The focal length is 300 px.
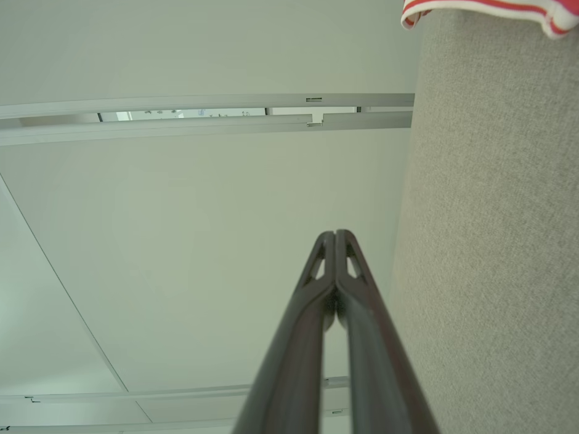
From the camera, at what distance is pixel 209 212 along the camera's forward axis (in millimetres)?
800

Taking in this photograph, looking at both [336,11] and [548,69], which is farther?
[336,11]

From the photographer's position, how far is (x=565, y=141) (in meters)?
0.13

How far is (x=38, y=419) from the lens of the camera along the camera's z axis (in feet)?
4.37

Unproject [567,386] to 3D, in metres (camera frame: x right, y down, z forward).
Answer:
(0.143, 0.089, 0.137)

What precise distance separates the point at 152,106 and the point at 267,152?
0.25m

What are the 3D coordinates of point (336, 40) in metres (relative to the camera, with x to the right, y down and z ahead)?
(0.094, -0.358, 0.601)

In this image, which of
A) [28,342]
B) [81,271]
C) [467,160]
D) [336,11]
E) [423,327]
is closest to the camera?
[467,160]

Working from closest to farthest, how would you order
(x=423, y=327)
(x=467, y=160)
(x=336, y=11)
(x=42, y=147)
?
(x=467, y=160), (x=423, y=327), (x=336, y=11), (x=42, y=147)

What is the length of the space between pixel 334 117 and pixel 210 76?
0.27 m

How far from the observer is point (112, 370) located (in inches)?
44.78

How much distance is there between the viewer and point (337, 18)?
0.58 m

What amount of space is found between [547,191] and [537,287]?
0.06 meters

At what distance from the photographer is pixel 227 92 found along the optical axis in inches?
25.87

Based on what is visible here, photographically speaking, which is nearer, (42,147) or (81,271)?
(42,147)

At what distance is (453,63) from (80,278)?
1043 millimetres

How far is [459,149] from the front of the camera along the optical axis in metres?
0.24

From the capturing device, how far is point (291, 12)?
1.906ft

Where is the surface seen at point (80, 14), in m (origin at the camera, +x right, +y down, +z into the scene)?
(-0.391, -0.380, 0.589)

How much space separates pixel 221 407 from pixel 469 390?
1.25m

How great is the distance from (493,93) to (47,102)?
0.82m

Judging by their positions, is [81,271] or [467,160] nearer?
[467,160]

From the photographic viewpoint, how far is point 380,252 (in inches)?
33.94
